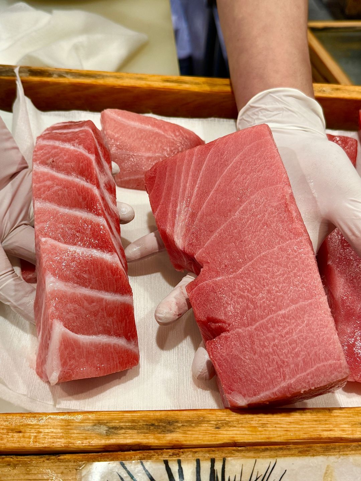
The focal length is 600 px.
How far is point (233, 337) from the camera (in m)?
0.47
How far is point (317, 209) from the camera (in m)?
0.52
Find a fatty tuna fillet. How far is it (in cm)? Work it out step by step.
Position in the image: (247, 269)
Edge pixels: (203, 146), (295, 399)
Size in the image = √((295 - 203)² + (399 - 146)²) = 269 px
Real size ≈ 21.0 cm
Depth = focal length × real size / size in the image = 600 × 21.0 / 269 = 46.8 cm
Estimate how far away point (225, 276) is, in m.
0.47
